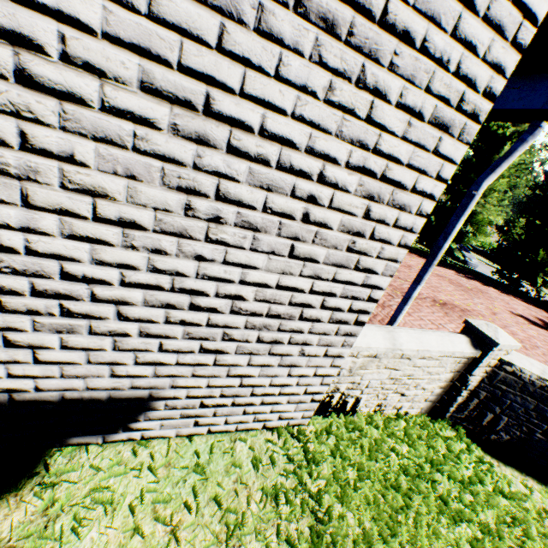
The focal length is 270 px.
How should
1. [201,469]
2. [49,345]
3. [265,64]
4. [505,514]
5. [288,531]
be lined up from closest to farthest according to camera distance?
1. [265,64]
2. [49,345]
3. [288,531]
4. [201,469]
5. [505,514]

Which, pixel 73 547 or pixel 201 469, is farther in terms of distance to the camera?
pixel 201 469

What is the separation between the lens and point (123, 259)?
1409 mm

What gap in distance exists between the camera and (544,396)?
10.7 ft

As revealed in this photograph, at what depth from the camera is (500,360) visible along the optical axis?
130 inches

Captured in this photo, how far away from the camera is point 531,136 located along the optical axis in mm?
2451

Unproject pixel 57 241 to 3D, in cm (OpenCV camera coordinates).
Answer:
(-101, -15, 128)

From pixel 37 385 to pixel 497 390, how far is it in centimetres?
464

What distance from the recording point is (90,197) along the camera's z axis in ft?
4.04

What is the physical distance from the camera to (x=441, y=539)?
8.11ft

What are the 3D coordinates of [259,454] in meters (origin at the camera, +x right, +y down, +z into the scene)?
(-0.14, 1.62, 2.47)

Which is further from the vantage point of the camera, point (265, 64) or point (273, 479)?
point (273, 479)

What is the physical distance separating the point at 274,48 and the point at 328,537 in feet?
10.4

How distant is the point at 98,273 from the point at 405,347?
106 inches

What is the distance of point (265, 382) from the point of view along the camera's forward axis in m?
2.23

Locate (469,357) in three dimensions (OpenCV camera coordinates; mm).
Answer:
(2335, 996, 3270)

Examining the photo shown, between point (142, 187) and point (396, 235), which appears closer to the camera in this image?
point (142, 187)

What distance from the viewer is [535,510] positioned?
306 centimetres

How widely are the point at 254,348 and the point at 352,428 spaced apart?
1.82 m

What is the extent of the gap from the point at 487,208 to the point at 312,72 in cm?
2085

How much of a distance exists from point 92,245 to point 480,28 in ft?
7.14

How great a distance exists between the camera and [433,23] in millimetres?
1274

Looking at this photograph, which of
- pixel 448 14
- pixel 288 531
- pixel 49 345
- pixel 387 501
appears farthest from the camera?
pixel 387 501
